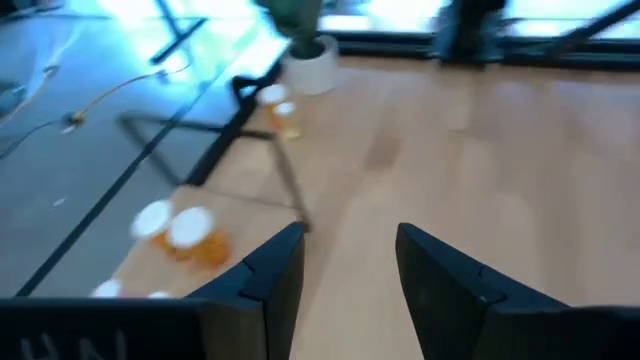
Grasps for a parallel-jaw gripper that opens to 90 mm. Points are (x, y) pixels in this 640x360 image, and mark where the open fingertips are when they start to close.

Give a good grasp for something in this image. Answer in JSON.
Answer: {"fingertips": [[262, 118], [296, 106]]}

